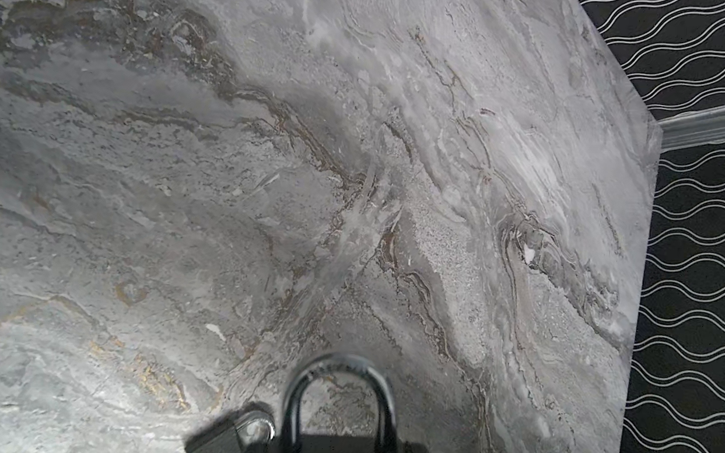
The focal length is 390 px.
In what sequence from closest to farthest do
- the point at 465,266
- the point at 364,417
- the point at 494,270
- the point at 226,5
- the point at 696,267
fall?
the point at 226,5
the point at 364,417
the point at 465,266
the point at 494,270
the point at 696,267

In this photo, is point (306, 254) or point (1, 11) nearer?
point (1, 11)

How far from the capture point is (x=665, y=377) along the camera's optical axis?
580 millimetres

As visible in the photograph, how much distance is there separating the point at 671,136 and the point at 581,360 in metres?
0.431

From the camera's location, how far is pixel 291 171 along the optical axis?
0.258m

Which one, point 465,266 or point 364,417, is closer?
point 364,417

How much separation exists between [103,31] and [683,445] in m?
0.745

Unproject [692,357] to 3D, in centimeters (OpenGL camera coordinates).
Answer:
(45.6, -17.2, -56.8)

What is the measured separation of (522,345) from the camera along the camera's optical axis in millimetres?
413

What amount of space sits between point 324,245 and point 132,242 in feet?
0.389

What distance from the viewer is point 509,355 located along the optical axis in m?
0.400

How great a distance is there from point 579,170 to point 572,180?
2.1 centimetres

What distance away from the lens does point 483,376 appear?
373 mm

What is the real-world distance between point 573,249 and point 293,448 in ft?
1.566

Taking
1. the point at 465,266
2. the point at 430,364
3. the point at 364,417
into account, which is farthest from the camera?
the point at 465,266

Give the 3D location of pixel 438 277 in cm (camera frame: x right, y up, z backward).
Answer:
(6.4, -4.1, -34.0)

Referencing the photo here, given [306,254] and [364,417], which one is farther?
[364,417]

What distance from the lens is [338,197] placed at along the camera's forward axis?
0.920 ft

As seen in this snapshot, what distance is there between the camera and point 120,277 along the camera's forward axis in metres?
0.196

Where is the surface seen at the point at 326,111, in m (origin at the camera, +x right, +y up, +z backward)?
(-0.026, 0.075, -0.277)

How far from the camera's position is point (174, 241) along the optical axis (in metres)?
0.213

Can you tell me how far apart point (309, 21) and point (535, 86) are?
28.0cm

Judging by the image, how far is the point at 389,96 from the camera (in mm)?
313
